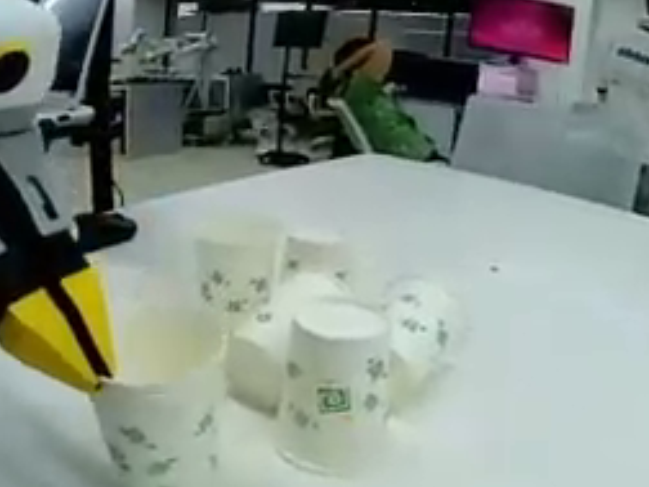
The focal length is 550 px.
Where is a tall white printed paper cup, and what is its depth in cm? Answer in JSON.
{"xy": [256, 359], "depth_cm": 33.7}
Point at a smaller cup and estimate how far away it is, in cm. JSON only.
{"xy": [428, 315], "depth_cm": 37.1}
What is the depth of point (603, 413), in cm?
37.4
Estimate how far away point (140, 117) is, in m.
4.573
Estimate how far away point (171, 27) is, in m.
5.064
